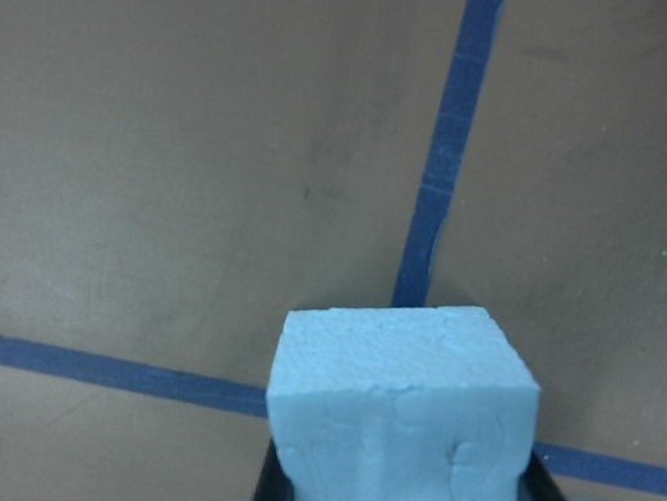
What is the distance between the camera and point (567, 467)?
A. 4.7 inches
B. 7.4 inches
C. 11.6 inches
B
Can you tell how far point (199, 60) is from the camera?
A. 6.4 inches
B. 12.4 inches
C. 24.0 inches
A
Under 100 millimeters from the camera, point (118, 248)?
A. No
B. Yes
A
